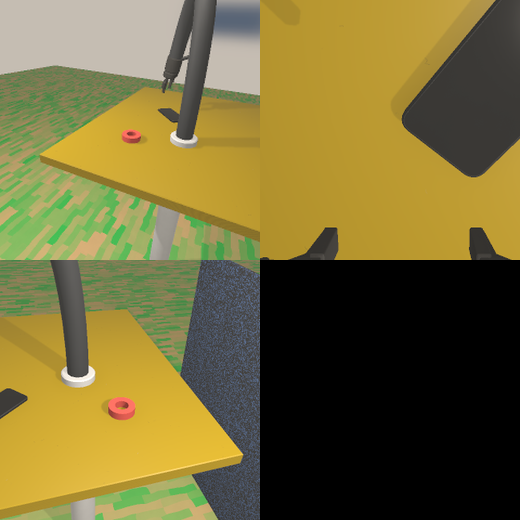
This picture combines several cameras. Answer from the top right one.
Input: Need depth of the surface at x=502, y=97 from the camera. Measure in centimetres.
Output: The surface at x=502, y=97 sits about 21.7cm away.
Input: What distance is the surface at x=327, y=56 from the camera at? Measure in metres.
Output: I'd say 0.237m.
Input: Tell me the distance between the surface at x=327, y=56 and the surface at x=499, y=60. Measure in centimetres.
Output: Around 11.1cm, point to point.
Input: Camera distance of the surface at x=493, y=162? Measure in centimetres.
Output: 23.4cm or so.
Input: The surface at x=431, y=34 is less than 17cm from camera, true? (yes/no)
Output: No.
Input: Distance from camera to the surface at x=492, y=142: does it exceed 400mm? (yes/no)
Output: No.
